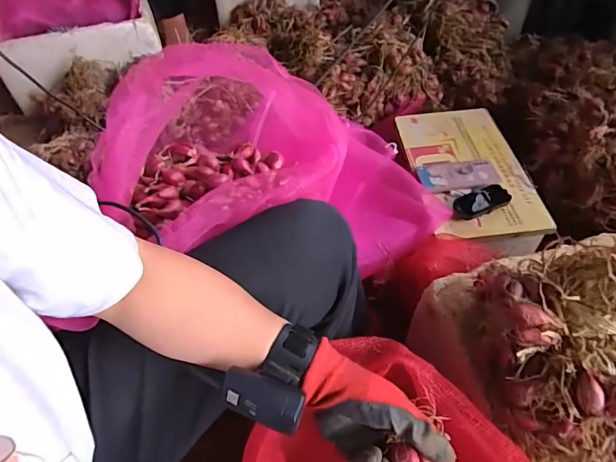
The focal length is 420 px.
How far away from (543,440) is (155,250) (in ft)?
1.47

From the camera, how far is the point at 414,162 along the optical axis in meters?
0.96

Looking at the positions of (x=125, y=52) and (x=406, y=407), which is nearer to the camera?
(x=406, y=407)

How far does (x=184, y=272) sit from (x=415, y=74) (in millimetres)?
1003

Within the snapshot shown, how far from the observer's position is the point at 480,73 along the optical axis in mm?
1177

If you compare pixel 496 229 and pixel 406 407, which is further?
pixel 496 229

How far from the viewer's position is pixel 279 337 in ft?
1.24

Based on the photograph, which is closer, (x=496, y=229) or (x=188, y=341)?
(x=188, y=341)

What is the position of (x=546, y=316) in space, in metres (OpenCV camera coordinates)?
(0.250, 0.089, 0.443)

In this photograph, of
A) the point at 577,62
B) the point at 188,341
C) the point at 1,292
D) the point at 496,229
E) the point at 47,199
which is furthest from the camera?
the point at 577,62

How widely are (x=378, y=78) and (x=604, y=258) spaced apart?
0.81 meters

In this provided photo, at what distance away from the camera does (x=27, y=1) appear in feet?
4.30

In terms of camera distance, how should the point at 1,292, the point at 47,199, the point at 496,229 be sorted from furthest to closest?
the point at 496,229 > the point at 47,199 > the point at 1,292

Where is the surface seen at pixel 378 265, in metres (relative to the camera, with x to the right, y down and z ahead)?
(0.129, 0.063, 0.774)

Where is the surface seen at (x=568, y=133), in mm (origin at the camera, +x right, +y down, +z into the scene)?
(586, -220, 952)

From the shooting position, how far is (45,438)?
27.8 centimetres

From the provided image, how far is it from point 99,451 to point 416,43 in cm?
114.3

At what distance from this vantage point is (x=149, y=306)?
1.175 ft

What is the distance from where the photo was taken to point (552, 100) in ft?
3.44

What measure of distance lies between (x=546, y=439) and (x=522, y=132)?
76.4 cm

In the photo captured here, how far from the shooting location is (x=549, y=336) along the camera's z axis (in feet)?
1.45

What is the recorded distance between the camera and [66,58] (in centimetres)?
125.3

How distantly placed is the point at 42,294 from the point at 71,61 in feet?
3.98
